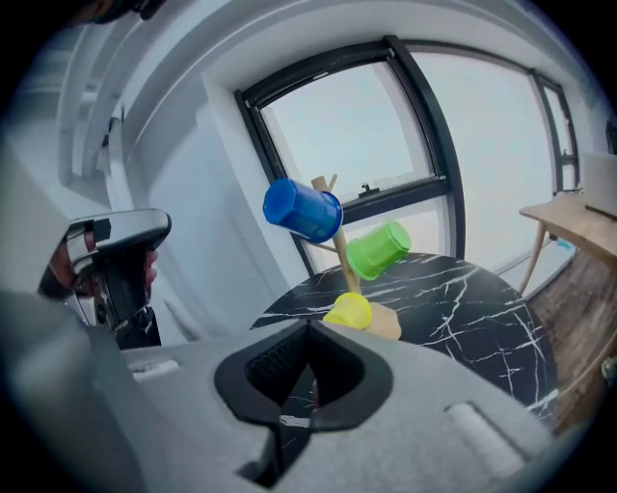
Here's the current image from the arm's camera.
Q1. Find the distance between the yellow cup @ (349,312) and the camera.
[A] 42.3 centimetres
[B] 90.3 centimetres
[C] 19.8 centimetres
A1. [C]

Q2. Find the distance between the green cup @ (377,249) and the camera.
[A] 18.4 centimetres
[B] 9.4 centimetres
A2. [A]

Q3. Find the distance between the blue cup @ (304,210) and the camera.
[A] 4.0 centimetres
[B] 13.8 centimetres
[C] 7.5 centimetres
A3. [B]

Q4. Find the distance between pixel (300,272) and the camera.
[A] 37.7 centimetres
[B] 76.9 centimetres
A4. [B]

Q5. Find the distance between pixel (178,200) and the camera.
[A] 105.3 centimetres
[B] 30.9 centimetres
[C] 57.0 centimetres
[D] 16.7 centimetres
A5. [C]

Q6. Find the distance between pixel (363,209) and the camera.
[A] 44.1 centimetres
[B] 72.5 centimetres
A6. [B]

